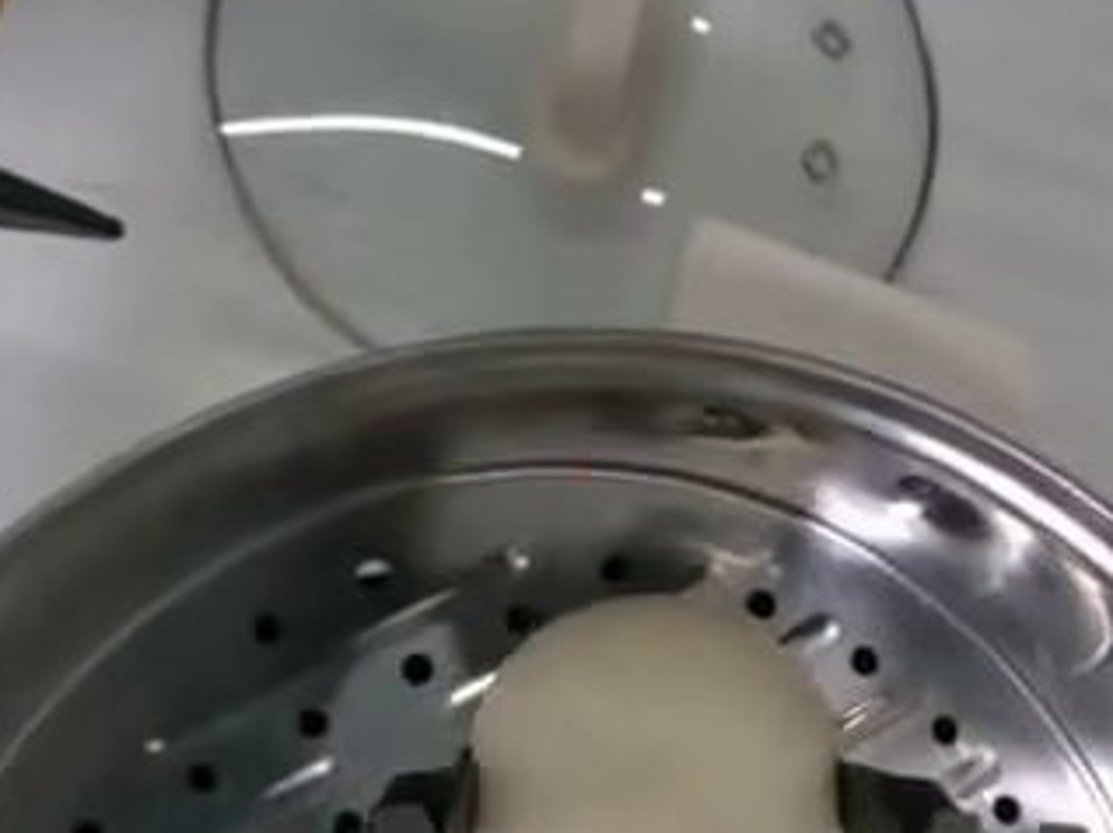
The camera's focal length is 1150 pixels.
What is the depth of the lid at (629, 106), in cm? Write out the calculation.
Physical span ~ 28.1 cm
Opposite edges: (215, 106), (932, 106)
Apparent span = 932 - 215 = 717 px
Depth = focal length * physical span / apparent span = 1150 * 28.1 / 717 = 45.1 cm
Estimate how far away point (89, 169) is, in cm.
41.5
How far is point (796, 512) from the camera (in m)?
0.255
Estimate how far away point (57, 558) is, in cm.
18.6
